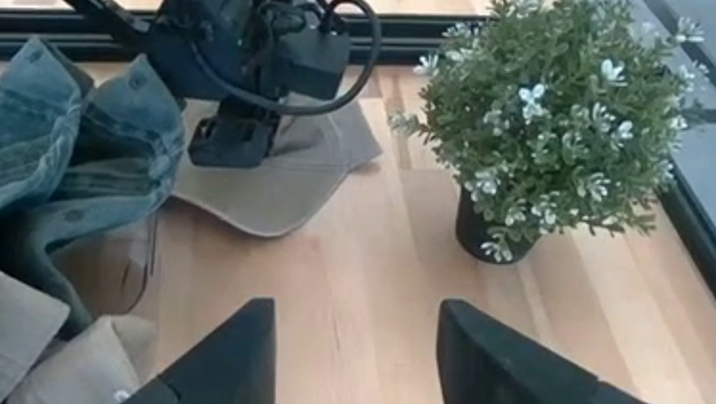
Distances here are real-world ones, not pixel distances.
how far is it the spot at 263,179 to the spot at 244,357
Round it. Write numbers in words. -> forty-seven centimetres
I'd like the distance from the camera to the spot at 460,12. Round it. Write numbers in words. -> eighty-one centimetres
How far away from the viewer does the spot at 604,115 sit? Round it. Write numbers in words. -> thirty-nine centimetres
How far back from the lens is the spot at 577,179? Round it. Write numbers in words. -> forty centimetres
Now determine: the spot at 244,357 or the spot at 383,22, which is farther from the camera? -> the spot at 383,22
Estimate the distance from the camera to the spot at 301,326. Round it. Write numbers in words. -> forty-seven centimetres
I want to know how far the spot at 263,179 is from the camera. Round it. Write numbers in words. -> fifty-four centimetres
